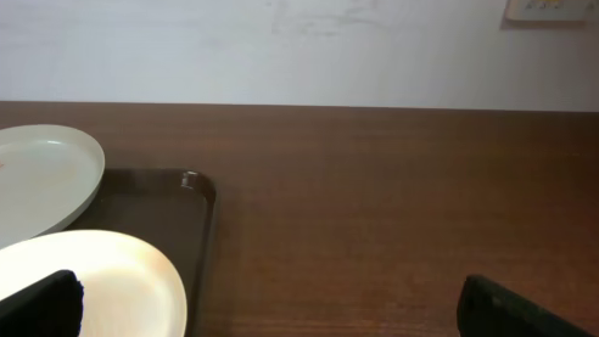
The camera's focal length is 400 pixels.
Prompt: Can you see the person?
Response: Nope

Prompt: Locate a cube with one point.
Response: Not in the image

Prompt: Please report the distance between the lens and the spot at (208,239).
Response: 348 millimetres

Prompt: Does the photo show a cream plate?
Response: Yep

